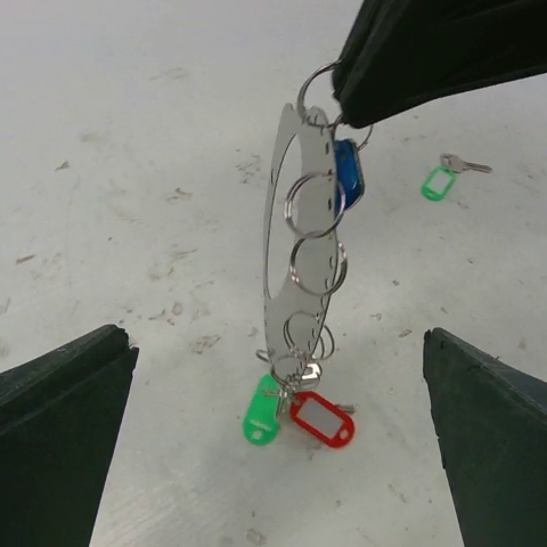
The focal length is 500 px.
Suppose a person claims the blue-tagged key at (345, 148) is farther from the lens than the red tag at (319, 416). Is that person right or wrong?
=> Wrong
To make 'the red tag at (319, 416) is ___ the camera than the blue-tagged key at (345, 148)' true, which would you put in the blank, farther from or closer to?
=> Farther from
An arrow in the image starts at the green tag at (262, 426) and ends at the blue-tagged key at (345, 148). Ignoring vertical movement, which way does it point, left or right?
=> Right
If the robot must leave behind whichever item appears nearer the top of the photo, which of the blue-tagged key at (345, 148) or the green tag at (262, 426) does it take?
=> The green tag
